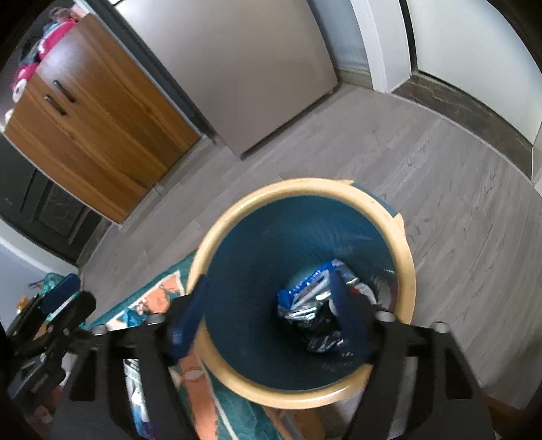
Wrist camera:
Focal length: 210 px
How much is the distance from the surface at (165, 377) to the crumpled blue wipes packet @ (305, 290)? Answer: ~0.372 m.
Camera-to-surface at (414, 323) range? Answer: ~0.317 m.
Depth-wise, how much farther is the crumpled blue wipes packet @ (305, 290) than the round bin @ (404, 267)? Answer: ~0.234 m.
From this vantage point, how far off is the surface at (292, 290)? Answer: ~0.438 m.
